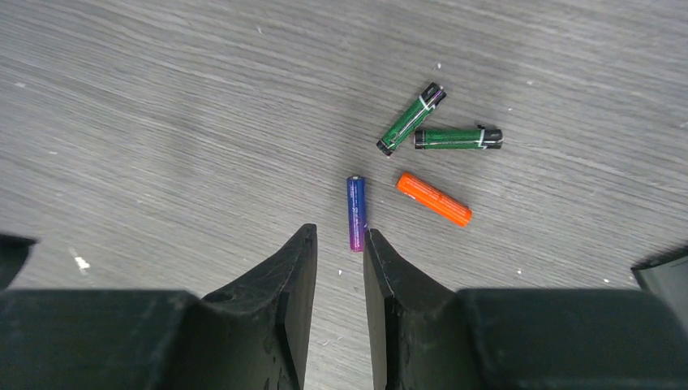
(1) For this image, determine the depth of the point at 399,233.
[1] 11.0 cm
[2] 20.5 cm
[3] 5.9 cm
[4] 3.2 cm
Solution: [2] 20.5 cm
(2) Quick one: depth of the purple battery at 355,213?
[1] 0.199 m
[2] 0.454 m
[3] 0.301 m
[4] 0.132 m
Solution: [1] 0.199 m
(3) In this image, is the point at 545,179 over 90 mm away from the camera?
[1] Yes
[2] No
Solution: [1] Yes
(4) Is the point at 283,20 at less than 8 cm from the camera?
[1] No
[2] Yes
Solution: [1] No
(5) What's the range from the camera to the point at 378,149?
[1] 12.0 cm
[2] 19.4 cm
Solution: [2] 19.4 cm
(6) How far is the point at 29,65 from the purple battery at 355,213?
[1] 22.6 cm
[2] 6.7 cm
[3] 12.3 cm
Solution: [1] 22.6 cm
